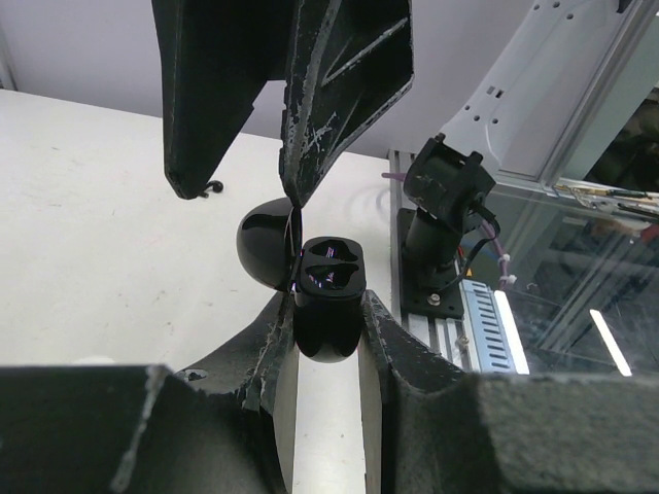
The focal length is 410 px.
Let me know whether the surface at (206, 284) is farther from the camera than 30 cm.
yes
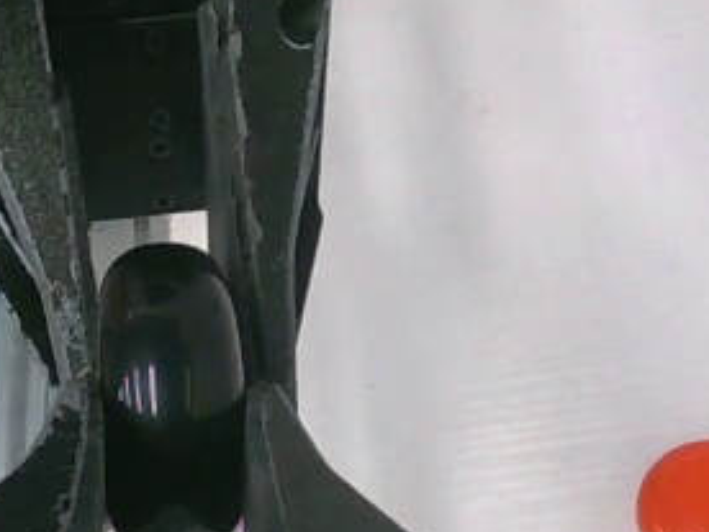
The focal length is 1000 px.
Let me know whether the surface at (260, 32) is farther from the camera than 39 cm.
no
